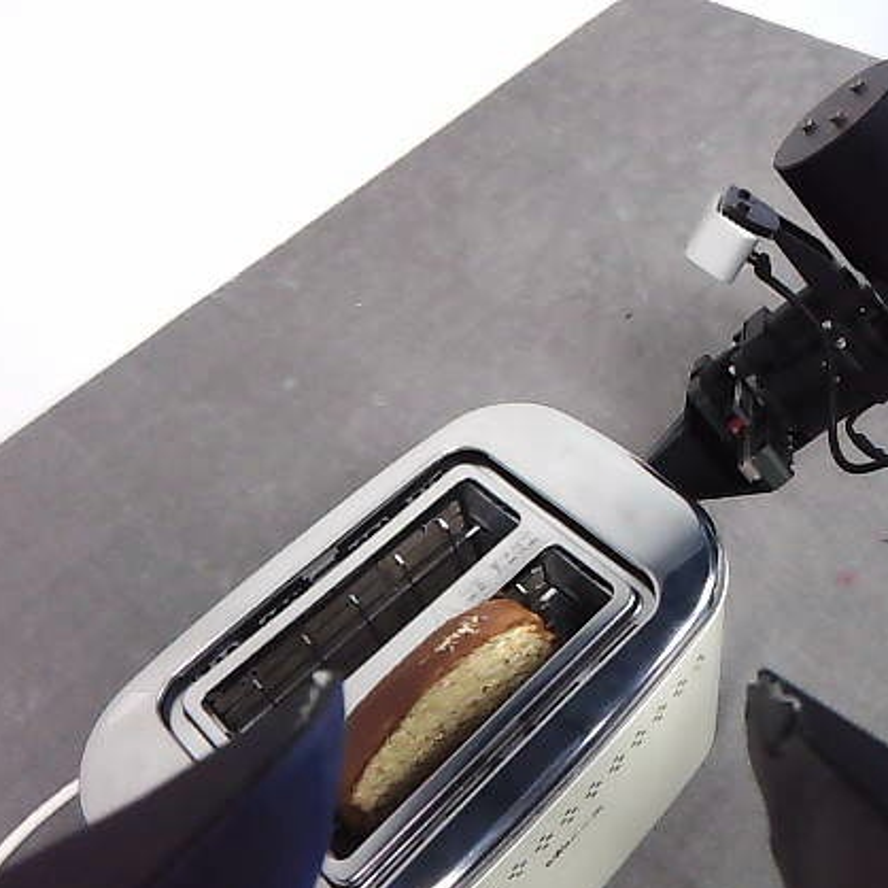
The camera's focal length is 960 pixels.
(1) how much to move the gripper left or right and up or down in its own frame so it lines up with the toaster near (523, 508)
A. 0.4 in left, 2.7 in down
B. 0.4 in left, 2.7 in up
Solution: A. 0.4 in left, 2.7 in down
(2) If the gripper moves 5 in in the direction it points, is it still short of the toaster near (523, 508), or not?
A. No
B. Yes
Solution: B. Yes
